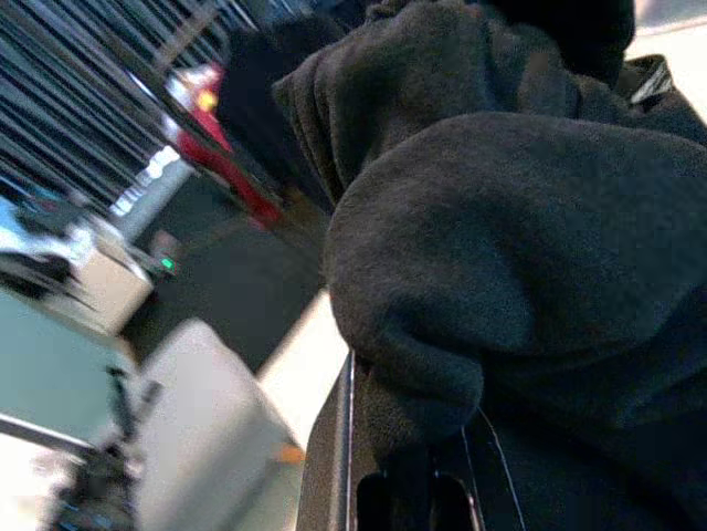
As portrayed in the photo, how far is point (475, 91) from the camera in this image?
0.077 metres

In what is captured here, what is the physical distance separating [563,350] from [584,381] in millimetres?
14

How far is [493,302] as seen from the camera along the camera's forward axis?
0.204ft

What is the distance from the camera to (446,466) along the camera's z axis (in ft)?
0.215

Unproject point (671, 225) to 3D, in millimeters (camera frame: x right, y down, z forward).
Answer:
(43, -5, 60)

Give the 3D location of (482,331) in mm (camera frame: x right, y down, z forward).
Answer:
(18, 9, 62)

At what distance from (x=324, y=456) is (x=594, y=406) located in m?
0.047

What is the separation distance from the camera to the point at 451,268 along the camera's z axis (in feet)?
0.203

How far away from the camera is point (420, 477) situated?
2.56 inches

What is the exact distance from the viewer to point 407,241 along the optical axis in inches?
2.48

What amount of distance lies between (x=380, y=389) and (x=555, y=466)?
3.8cm

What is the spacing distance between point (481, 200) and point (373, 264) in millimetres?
17

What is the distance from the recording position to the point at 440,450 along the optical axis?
0.218ft

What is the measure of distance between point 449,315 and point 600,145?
35 mm

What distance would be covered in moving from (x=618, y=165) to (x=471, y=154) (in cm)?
2.0

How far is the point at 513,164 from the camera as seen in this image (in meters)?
0.061

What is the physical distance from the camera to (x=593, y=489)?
3.16 inches

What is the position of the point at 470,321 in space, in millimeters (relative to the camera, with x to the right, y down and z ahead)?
(16, 8, 62)
